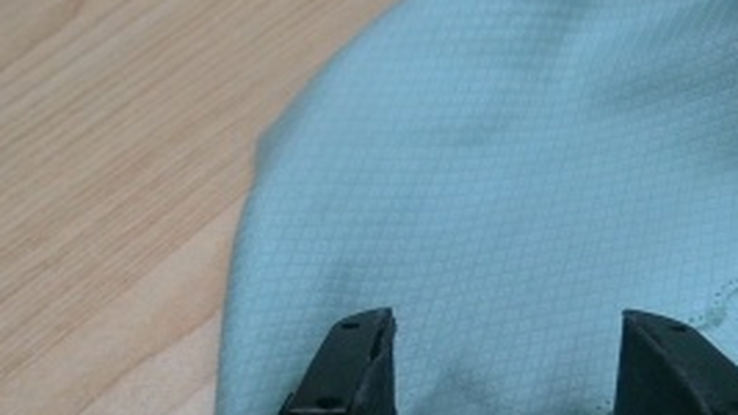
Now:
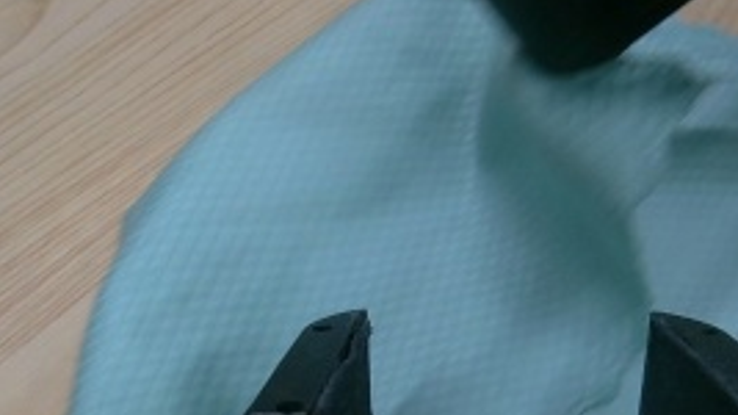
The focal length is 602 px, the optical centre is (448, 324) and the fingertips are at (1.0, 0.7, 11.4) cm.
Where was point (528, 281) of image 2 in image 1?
[640, 210]
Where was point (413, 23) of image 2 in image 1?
out of view
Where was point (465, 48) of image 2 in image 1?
out of view
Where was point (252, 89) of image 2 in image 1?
[381, 21]
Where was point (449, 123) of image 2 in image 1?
[564, 57]
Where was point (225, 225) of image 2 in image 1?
[357, 146]
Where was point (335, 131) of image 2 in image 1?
[458, 61]
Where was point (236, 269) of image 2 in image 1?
[368, 187]
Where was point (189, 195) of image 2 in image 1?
[325, 116]
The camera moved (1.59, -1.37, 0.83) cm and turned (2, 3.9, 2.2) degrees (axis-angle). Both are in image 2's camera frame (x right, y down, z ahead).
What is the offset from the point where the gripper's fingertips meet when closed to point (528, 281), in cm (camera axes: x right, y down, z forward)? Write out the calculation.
In image 1: (640, 210)
Lens distortion: small
Corrected for the turn = (640, 210) rotated by (-2, -3.9, -2.2) degrees = (591, 227)
Parallax in x = 591 - 528 = 63 px
Pixels from centre = 591 - 448 = 143 px
Depth = (focal length · move right - pixels from centre · move ahead) / parallax = (602 · 1.59 - 143 · 0.83) / 63 = (957.18 - 118.69) / 63 = 838.49 / 63 = 13.3 cm
Right of the camera = (x - centre x) · depth / focal length = (528 - 448) · 13.3 / 602 = 1.8 cm
Down from the camera = (y - centre y) · depth / focal length = (281 - 324) · 13.3 / 602 = -0.9 cm
Offset = (right, down, depth) - fingertips = (1.8, -0.9, 13.3) - (1.0, 0.7, 11.4) = (0.8, -1.6, 1.9) cm
Between the fingers? no
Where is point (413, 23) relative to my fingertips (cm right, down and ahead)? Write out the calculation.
In image 1: out of view, so can't triangulate
Depth by eye ≈ 14.8 cm
Right of the camera = (x - centre x) · depth / focal length = (413 - 448) · 14.8 / 602 = -0.9 cm
Down from the camera = (y - centre y) · depth / focal length = (23 - 324) · 14.8 / 602 = -7.4 cm
Offset = (right, down, depth) - fingertips = (-0.9, -7.4, 14.8) - (1.0, 0.7, 11.4) = (-1.9, -8.1, 3.4) cm
Between the fingers? no
